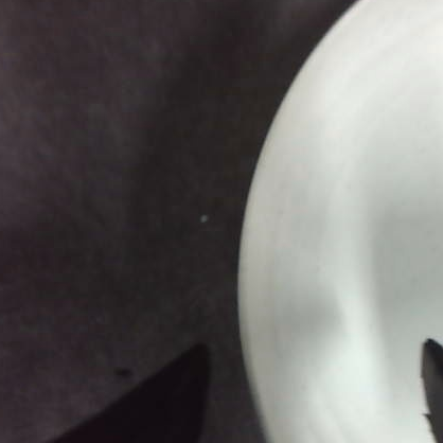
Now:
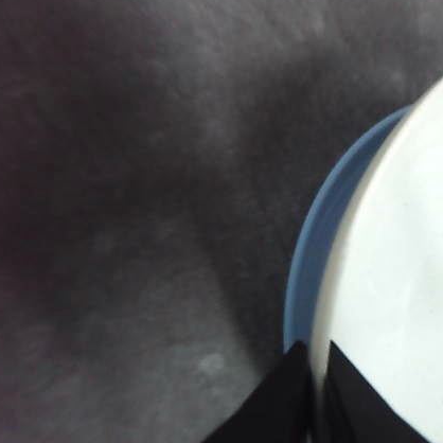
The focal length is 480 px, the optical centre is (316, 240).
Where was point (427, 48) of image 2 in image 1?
out of view
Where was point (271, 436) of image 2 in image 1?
on the gripper
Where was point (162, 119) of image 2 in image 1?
out of view
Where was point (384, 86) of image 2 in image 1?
out of view
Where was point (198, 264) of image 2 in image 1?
out of view
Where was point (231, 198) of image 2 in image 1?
out of view
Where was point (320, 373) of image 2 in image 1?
on the gripper
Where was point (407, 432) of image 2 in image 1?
on the gripper
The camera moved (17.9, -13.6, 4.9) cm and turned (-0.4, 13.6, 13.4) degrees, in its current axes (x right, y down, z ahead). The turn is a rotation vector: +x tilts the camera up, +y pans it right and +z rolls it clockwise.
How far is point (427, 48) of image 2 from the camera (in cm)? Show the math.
Match in image 1: out of view, so can't triangulate
Depth ~ 24.4 cm
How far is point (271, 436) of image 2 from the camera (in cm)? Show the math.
Match in image 1: it moves with the camera, so can't triangulate
Depth ~ 8.1 cm
